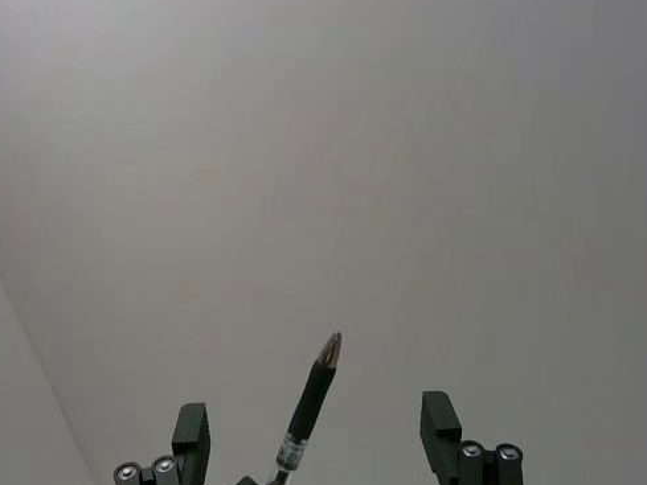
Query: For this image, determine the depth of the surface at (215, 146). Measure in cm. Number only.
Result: 42.4
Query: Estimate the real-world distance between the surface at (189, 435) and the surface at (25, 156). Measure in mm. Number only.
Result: 501
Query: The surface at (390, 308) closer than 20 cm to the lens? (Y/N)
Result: N.
